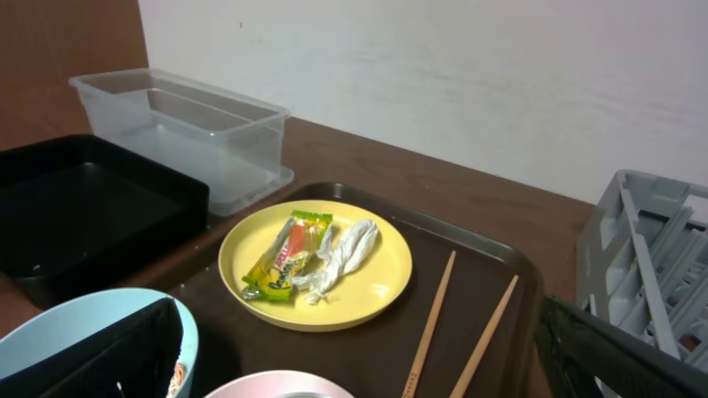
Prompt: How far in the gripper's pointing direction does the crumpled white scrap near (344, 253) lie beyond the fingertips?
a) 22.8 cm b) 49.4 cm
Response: a)

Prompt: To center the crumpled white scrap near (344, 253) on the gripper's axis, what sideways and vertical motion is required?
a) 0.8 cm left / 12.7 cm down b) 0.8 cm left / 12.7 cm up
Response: a)

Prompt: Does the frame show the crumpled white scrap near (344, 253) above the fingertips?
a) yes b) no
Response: a)

